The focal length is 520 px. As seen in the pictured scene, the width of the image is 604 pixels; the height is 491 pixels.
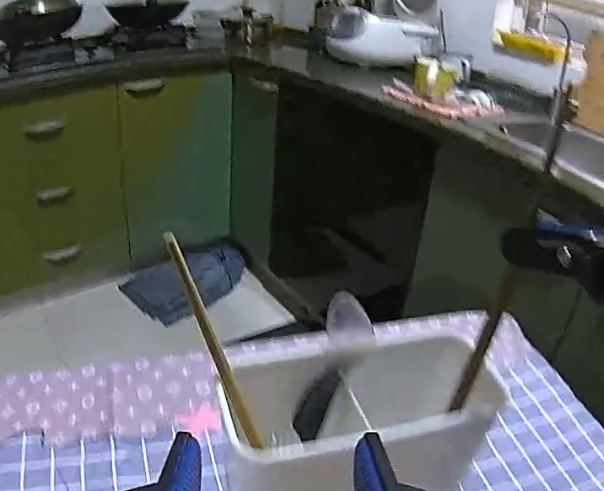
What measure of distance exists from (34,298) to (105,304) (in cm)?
26.0

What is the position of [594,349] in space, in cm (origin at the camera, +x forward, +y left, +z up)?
(81.7, -52.9, -16.9)

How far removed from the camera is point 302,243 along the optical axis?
159.2 cm

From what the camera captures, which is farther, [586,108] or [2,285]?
[2,285]

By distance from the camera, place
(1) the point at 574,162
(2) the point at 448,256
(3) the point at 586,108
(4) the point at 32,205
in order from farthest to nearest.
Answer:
1. (4) the point at 32,205
2. (3) the point at 586,108
3. (2) the point at 448,256
4. (1) the point at 574,162

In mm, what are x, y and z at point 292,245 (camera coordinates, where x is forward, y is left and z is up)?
(1649, 31, -1)

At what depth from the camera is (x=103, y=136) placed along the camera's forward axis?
4.993 ft

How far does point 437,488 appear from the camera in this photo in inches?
10.43

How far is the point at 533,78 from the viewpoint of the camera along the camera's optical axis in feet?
4.510

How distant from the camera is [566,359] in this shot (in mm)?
873

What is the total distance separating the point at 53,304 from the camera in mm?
1667

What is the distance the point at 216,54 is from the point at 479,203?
3.420 feet

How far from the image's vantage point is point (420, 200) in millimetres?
1132

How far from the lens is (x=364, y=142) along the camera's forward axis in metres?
1.239

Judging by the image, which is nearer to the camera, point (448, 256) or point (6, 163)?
point (448, 256)

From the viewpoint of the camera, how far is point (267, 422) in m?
0.270

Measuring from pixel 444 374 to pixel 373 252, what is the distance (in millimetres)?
1028

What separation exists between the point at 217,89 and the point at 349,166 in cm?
62.6

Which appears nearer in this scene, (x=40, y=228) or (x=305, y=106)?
(x=305, y=106)

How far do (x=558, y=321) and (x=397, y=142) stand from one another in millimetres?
523

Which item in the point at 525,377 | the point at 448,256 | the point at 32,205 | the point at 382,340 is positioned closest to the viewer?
the point at 382,340

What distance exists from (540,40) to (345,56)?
58.5 centimetres

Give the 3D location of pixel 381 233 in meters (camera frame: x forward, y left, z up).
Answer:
(1.268, -0.195, 0.032)
